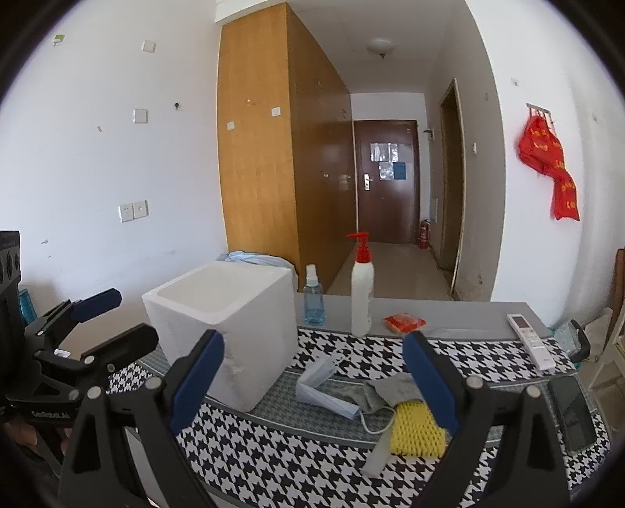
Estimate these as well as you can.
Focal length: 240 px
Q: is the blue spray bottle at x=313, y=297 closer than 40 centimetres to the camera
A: no
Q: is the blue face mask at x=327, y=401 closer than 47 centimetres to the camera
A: yes
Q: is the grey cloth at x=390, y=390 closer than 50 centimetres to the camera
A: yes
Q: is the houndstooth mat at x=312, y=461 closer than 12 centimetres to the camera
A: no
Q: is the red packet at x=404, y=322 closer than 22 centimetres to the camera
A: no
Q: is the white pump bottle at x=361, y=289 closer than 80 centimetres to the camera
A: yes
